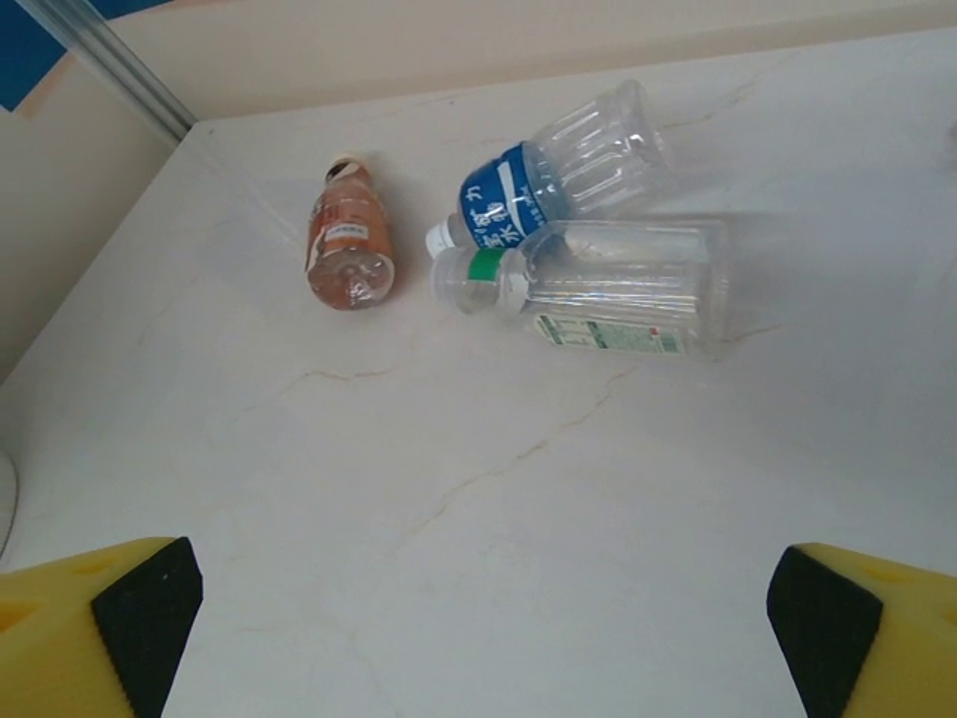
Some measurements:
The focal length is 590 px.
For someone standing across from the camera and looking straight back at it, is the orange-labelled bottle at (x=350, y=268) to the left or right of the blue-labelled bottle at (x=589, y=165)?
right

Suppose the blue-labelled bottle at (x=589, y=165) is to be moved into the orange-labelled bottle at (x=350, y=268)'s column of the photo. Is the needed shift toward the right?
no

